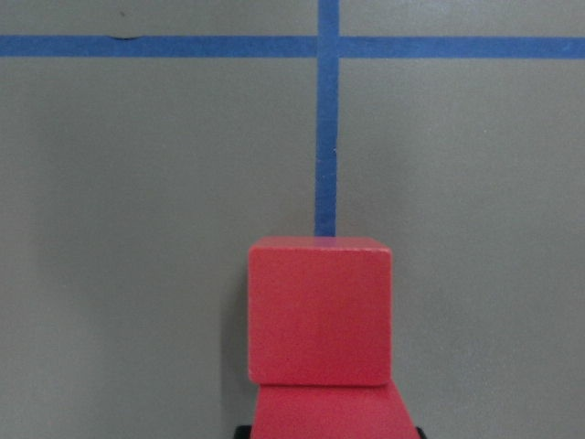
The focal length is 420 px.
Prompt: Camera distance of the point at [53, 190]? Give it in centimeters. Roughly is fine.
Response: 20 centimeters.

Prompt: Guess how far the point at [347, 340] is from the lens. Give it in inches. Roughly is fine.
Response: 6 inches.

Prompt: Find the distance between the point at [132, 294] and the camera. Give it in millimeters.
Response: 201 millimeters.

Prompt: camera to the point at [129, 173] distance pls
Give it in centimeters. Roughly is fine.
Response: 20 centimeters.

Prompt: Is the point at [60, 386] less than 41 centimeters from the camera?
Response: Yes.

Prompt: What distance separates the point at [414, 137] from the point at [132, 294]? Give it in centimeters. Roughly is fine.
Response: 15 centimeters.

